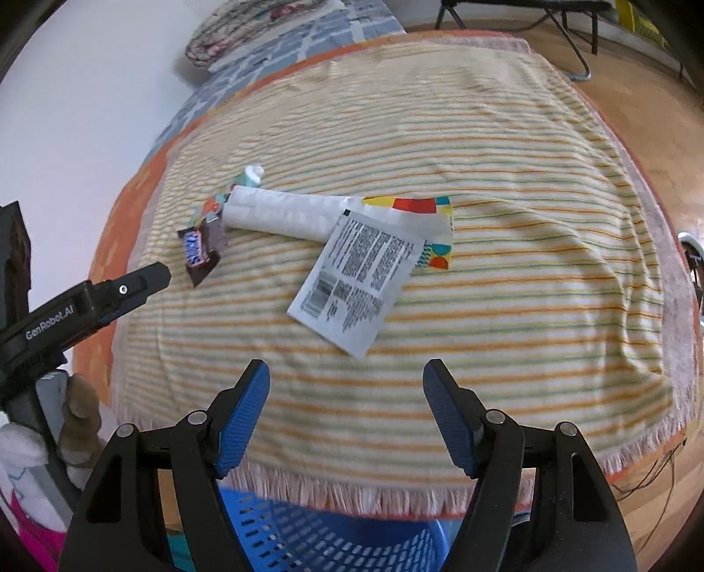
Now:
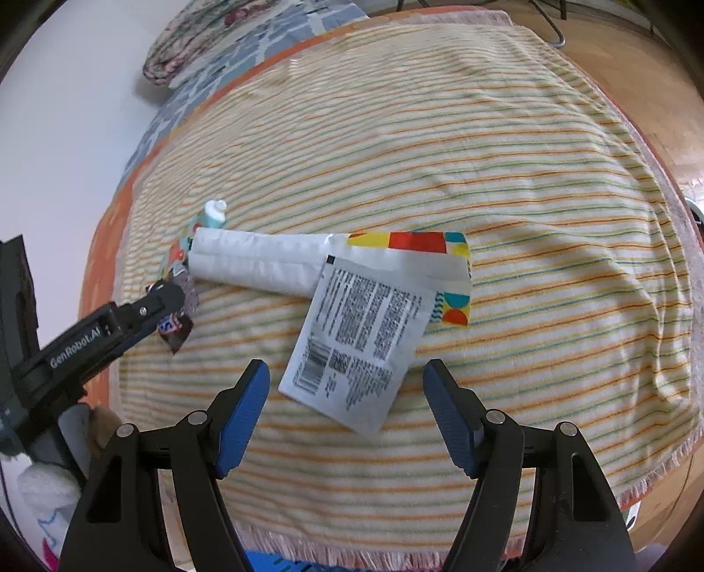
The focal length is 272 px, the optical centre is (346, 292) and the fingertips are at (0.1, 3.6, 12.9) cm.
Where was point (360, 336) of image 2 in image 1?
[362, 270]
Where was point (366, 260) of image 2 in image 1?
[374, 215]
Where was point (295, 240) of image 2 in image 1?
[320, 198]
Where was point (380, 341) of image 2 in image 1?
[377, 275]
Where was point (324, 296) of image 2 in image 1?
[337, 239]
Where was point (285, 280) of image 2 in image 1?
[307, 227]
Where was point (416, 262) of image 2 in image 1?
[412, 219]
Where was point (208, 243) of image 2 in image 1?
[245, 197]
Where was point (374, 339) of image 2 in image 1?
[372, 273]
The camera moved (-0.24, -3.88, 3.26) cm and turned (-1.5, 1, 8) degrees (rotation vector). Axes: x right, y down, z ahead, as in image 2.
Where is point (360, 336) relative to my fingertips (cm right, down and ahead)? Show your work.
In image 1: (362, 270)
Lens distortion: small
Corrected for the turn = (362, 270) rotated by (1.5, -1, -8) degrees = (354, 261)
Shift in y = 261 − 336 = -75 px
Pixels from centre = 261 − 292 = -31 px
Depth = (focal length × move down − pixels from centre × move ahead) / shift = (272 × (-3.88) − (-31) × 3.26) / (-75) = (-1055.36 − (-101.06)) / (-75) = -954.3 / (-75) = 12.7 cm
Right of the camera = (x − centre x) × depth / focal length = (360 − 346) × 12.7 / 272 = 0.7 cm
Down from the camera = (y − centre y) × depth / focal length = (336 − 292) × 12.7 / 272 = 2.1 cm
Offset = (right, down, depth) − fingertips = (0.7, 2.1, 12.7) − (0.1, 3.6, 12.9) = (0.6, -1.5, -0.2) cm
Would closing now pinch that exact spot? maybe
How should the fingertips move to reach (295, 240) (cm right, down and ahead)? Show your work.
In image 1: (320, 198)
Lens distortion: too large to triangulate
Depth by eye ≈ 15.0 cm
Right of the camera = (x − centre x) × depth / focal length = (295 − 346) × 15.0 / 272 = -2.8 cm
Down from the camera = (y − centre y) × depth / focal length = (240 − 292) × 15.0 / 272 = -2.9 cm
Offset = (right, down, depth) − fingertips = (-2.8, -2.9, 15.0) − (0.1, 3.6, 12.9) = (-2.9, -6.5, 2.1) cm
Would closing now pinch that exact spot? no
